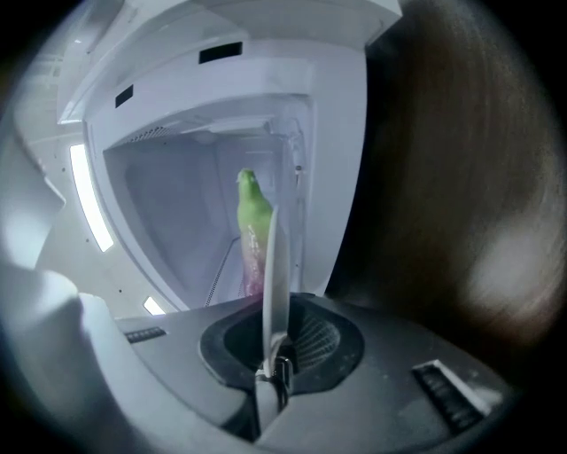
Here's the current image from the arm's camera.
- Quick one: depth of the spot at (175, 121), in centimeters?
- roughly 6.7 centimeters
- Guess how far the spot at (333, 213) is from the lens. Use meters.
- roughly 0.089 meters
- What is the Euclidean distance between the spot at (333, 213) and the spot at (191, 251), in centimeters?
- roughly 23.4 centimeters
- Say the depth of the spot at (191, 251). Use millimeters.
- roughly 205 millimeters
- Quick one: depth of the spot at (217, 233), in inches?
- roughly 12.4 inches
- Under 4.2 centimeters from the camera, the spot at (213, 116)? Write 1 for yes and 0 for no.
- 0
